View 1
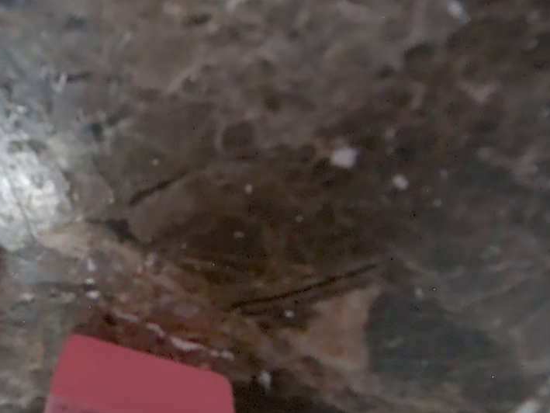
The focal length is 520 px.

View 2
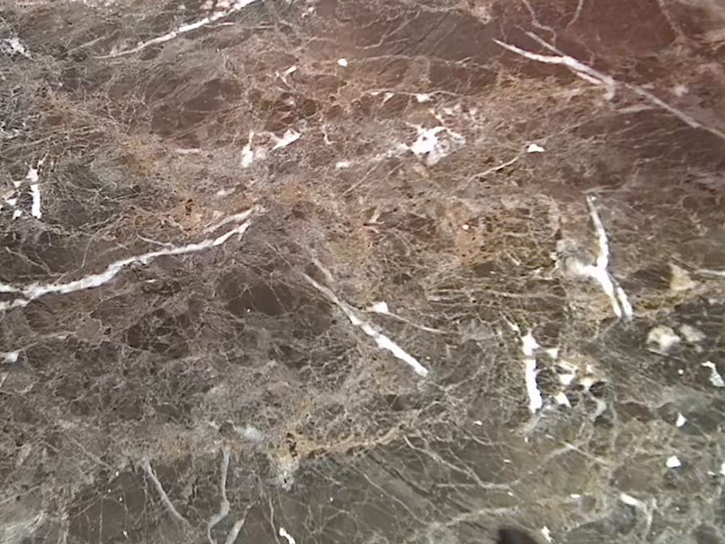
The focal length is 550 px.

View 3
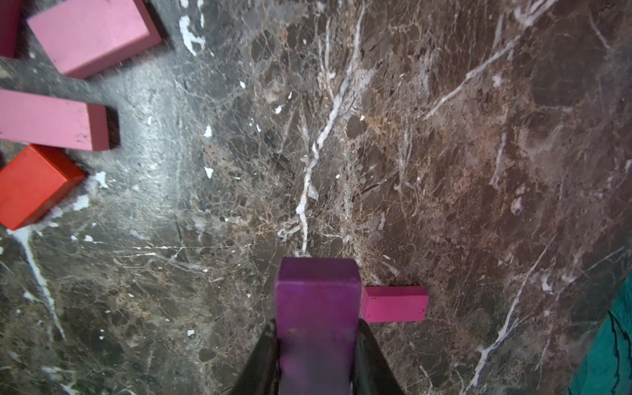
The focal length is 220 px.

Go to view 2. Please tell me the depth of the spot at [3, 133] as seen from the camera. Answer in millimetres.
roughly 351 mm
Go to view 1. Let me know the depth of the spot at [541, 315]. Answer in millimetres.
roughly 91 mm
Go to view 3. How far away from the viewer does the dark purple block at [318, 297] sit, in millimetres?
roughly 77 mm
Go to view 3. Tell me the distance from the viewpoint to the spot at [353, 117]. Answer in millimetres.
roughly 173 mm
